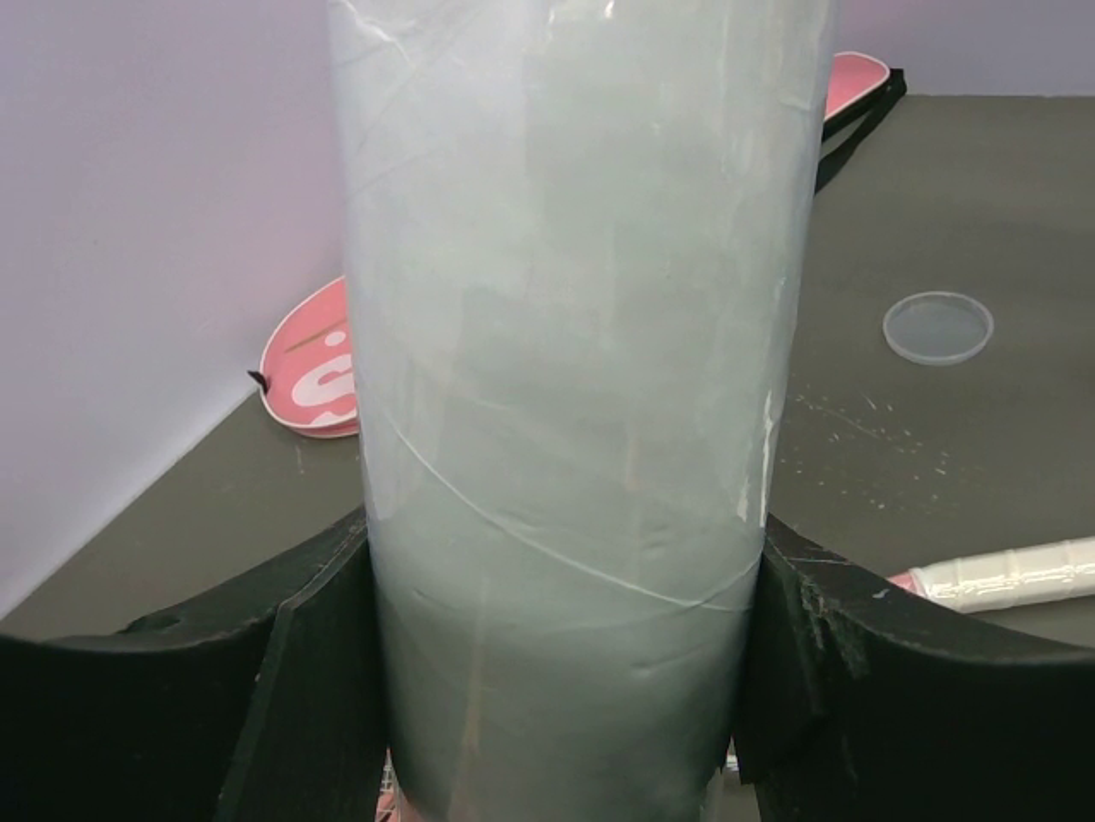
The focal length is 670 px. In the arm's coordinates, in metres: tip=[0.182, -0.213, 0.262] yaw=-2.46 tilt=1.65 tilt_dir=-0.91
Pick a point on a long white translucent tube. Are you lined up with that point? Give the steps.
Long white translucent tube: pixel (1054, 572)
Going straight down, the gripper lands at: (733, 804)
Offset right in the image: about 0.170 m
Offset up in the image: about 0.081 m
Image right, in the arm's axes = (cos(yaw), sin(yaw)) = (cos(-2.46), sin(-2.46)) = (-0.777, -0.630)
Image up, in the arm's axes = (-sin(yaw), cos(yaw)) = (0.630, -0.777)
Move = offset right * image right + offset up * image up = 0.170 * (-0.777, -0.630) + 0.081 * (0.630, -0.777) = (-0.081, -0.170) m
Target = tip + move = (0.182, -0.213) + (-0.081, -0.170) = (0.101, -0.383) m
Distance to move = sqrt((-0.081)^2 + (-0.170)^2) = 0.188 m
Lined up (within 0.02 m)? 0.188 >= 0.02, so no
